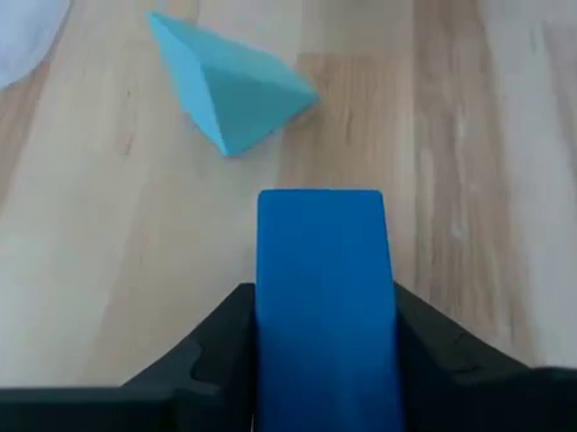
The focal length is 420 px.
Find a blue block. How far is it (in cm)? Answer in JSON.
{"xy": [327, 414], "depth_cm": 7.6}
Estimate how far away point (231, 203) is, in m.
0.154
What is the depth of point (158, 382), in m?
0.059
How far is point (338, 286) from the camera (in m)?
0.084
